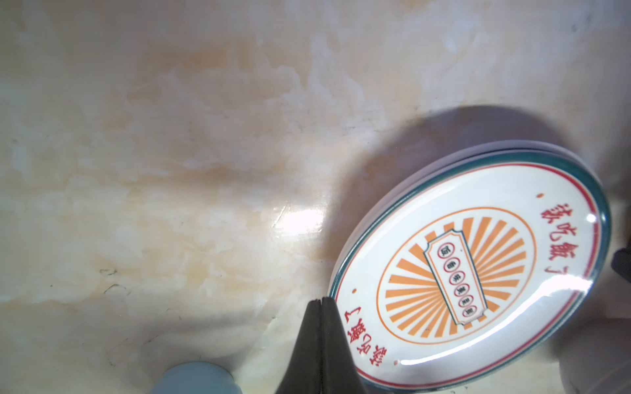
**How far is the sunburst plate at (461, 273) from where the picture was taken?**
The picture puts the sunburst plate at (461, 273) at a depth of 0.153 metres.

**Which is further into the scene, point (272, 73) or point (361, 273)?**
Of point (272, 73) and point (361, 273), the camera is farther from point (361, 273).

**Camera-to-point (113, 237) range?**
From where the picture was taken, point (113, 237) is about 0.122 metres away.

